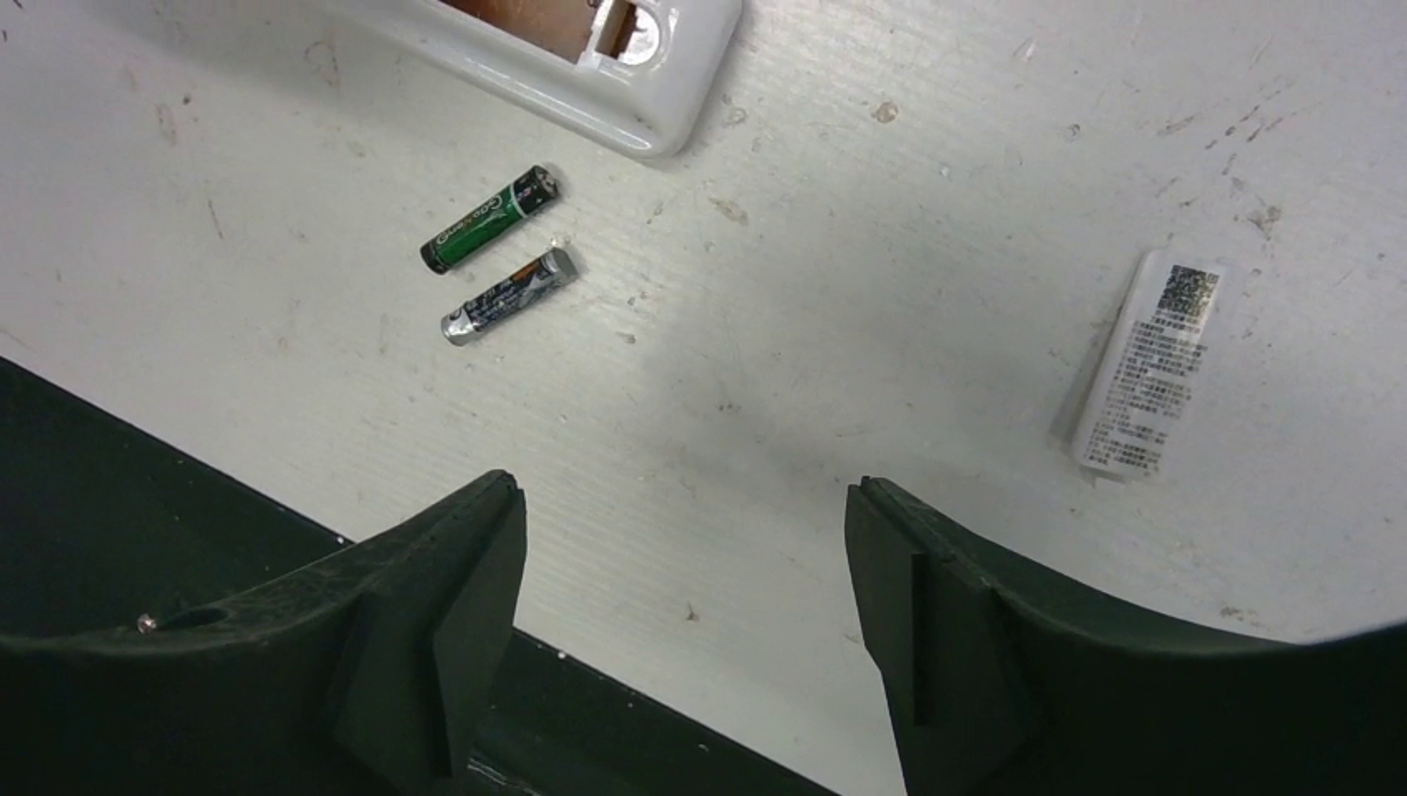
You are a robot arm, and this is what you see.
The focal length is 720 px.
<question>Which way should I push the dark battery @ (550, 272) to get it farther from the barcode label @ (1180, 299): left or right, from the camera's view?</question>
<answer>left</answer>
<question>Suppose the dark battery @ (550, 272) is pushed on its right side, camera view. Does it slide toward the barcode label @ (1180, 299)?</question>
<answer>no</answer>
